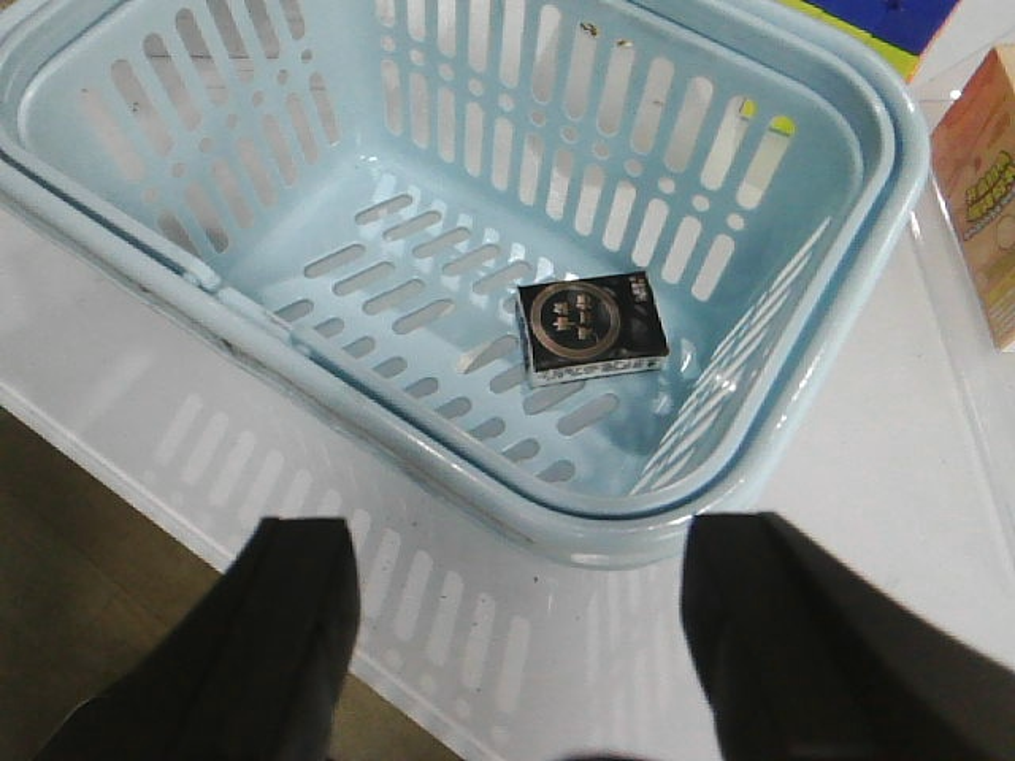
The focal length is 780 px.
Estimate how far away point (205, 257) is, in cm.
42.2
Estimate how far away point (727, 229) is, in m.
0.38
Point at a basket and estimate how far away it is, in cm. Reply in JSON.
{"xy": [329, 181], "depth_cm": 47.9}
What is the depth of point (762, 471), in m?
0.22
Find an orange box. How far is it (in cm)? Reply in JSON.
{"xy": [974, 135], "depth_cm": 46.2}
